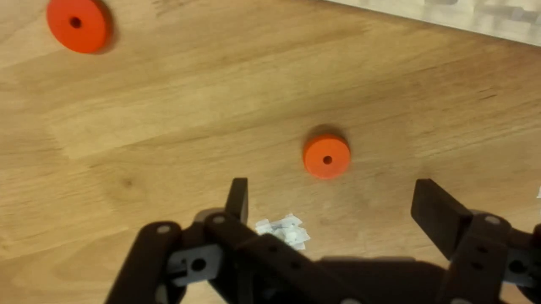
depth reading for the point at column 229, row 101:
23.0cm
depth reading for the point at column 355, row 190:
26.7cm
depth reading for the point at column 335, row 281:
7.6cm
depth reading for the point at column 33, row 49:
21.0cm
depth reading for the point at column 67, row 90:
22.3cm
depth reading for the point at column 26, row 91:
22.3cm
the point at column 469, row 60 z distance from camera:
22.1cm
